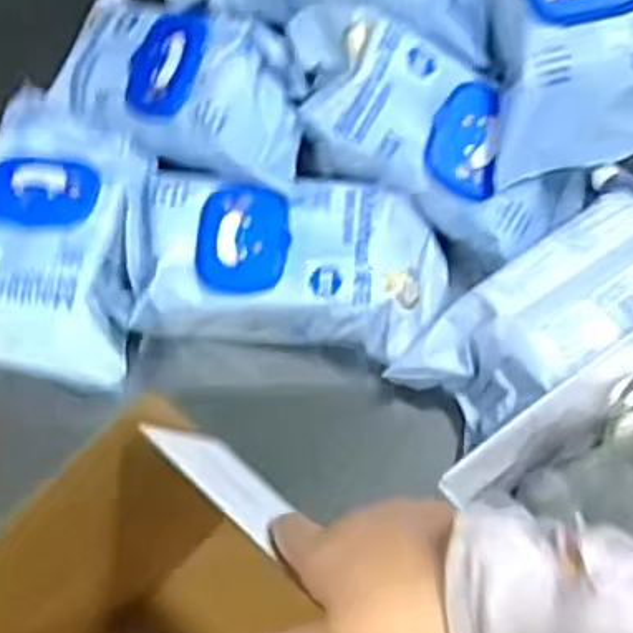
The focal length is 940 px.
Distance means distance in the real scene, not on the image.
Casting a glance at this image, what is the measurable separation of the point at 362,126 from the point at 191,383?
0.793 ft

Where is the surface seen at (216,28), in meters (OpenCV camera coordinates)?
(-0.072, -0.210, 0.710)

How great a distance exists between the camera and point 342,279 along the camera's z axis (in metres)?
0.666

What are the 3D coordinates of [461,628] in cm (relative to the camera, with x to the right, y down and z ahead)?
(5.1, 11.1, 32.5)

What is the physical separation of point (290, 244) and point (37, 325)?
188 mm

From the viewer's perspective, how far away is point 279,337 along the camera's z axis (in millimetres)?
714

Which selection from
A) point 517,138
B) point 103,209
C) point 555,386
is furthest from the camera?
point 103,209

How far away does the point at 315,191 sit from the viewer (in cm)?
70.6

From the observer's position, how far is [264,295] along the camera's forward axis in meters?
0.668

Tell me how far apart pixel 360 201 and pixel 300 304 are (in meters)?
0.094

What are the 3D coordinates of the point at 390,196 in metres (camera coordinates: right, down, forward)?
(0.055, -0.089, 0.702)

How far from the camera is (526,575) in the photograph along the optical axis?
12.51 inches

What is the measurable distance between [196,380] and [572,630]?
476 mm

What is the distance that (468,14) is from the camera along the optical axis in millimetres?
730

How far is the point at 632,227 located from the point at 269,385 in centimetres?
29.9

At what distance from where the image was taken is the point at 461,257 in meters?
0.755

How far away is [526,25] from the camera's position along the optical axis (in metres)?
0.643

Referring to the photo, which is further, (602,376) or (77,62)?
(77,62)

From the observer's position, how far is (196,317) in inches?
27.19

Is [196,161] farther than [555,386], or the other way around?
[196,161]

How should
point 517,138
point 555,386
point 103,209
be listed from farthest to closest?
point 103,209 > point 517,138 > point 555,386

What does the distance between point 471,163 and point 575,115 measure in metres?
0.080

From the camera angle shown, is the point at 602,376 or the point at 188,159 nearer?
the point at 602,376
